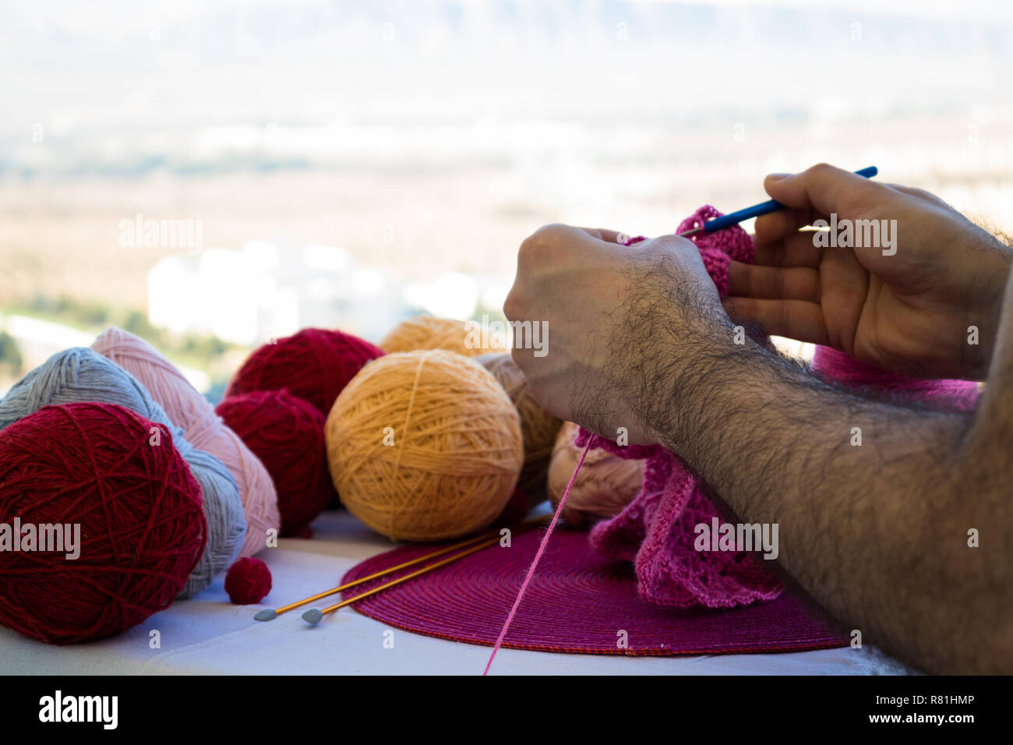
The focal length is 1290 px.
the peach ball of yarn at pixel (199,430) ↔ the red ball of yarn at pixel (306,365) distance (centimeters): 17.8
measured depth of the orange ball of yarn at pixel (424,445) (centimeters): 88.1
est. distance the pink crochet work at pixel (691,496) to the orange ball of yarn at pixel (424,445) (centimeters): 19.9
